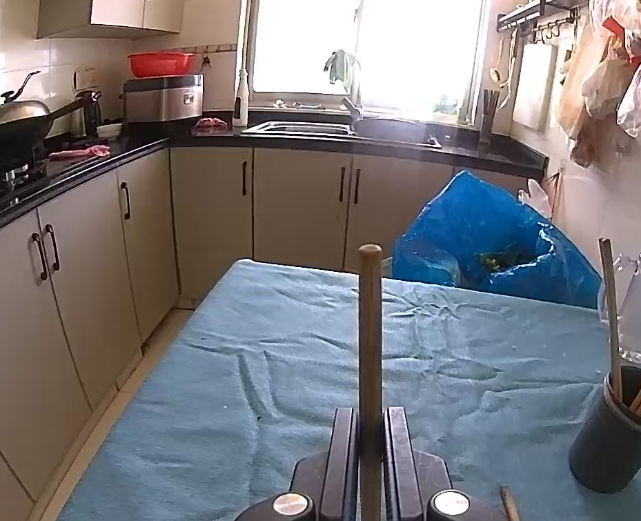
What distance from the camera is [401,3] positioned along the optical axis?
1784 mm

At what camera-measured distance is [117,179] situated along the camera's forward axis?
1.262m

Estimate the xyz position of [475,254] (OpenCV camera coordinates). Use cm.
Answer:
(33.9, -1.7, 88.6)

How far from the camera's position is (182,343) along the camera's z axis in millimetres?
476

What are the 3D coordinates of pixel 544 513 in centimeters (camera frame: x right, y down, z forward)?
(18.8, 21.3, 27.5)

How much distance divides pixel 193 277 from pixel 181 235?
196mm

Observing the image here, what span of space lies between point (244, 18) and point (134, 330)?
1.548 meters

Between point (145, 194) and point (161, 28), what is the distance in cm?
91.3

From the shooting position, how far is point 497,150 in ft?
5.496

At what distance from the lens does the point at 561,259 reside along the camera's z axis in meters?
0.687

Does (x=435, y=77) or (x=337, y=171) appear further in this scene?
(x=435, y=77)

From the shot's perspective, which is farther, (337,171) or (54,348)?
(337,171)

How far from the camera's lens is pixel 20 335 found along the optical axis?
0.859m

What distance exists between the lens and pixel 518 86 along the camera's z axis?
1615 mm

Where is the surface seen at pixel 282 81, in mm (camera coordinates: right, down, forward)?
(-214, -933, 2060)

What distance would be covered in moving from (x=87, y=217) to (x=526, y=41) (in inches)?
71.04

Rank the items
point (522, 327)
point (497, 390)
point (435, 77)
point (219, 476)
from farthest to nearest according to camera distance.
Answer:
point (435, 77)
point (522, 327)
point (497, 390)
point (219, 476)

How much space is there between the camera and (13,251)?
0.822 m

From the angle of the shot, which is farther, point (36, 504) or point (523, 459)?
point (36, 504)

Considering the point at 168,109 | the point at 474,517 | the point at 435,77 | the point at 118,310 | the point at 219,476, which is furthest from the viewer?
the point at 435,77

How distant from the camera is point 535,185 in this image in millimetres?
1197

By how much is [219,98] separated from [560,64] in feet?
5.124

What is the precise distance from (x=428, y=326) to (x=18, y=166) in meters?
1.230
